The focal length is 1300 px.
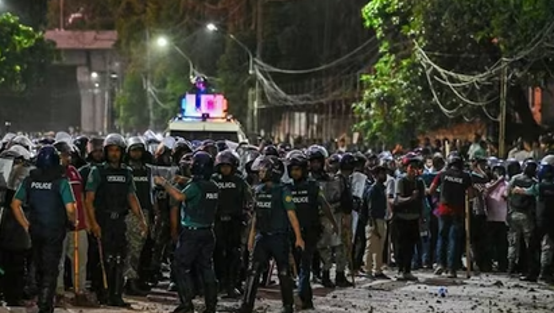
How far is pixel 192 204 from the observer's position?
1413cm

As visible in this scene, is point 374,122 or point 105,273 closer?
point 105,273

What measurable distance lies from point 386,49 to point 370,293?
80.4 ft

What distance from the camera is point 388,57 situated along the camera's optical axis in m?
41.8

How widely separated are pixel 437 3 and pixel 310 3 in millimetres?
27776

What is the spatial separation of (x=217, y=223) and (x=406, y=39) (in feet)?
87.8

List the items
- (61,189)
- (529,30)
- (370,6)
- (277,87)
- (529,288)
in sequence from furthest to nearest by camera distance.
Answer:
(277,87), (370,6), (529,30), (529,288), (61,189)

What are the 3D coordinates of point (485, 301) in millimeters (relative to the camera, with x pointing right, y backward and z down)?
(2666, -16830, 1850)

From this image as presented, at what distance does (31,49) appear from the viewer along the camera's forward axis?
7087 cm

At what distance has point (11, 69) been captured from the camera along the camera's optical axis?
60779mm

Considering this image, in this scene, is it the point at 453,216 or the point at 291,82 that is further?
the point at 291,82

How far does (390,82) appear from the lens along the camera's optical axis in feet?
132

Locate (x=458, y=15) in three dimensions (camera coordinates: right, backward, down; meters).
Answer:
(5.06, -36.45, -3.92)

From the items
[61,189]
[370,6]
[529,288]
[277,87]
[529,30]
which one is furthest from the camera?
[277,87]

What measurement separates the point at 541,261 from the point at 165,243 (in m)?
6.11

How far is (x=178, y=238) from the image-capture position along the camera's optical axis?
14883mm

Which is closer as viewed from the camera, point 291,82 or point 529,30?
point 529,30

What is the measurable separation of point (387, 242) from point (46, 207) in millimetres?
10267

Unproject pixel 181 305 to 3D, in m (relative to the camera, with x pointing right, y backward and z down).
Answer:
(-1.05, -14.35, 1.64)

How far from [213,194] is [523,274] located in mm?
7840

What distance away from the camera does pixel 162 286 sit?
1798 centimetres

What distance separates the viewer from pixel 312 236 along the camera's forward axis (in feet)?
50.7

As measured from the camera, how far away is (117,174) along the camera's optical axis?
14356 mm
